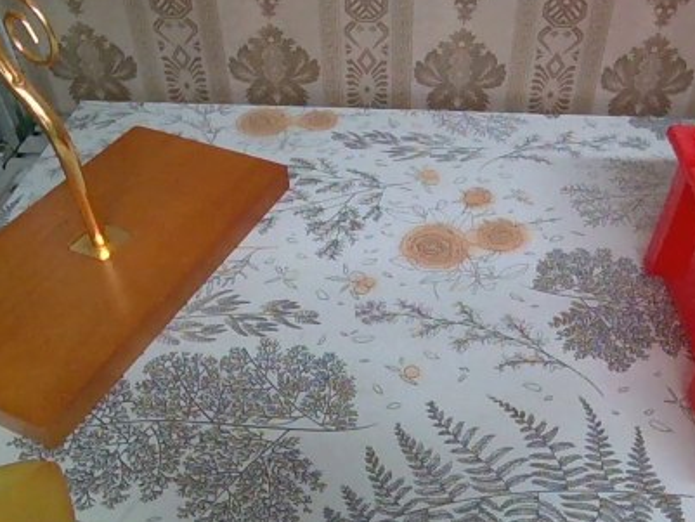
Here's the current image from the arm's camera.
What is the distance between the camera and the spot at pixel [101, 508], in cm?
Roughly 29 cm from the viewpoint.
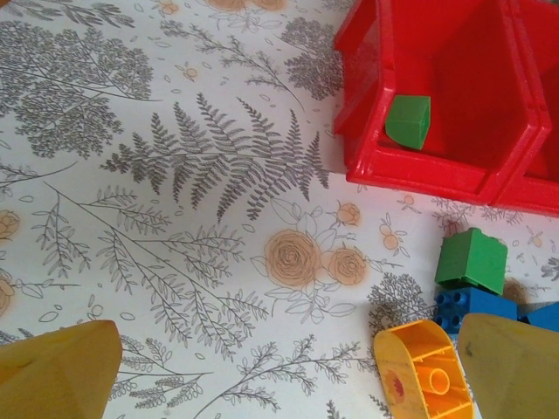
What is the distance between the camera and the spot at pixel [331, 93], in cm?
Roughly 29 cm from the viewpoint.
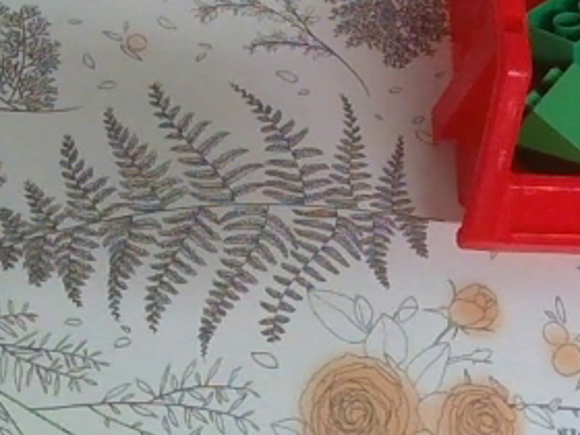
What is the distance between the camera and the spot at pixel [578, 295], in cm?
Roughly 30 cm from the viewpoint.
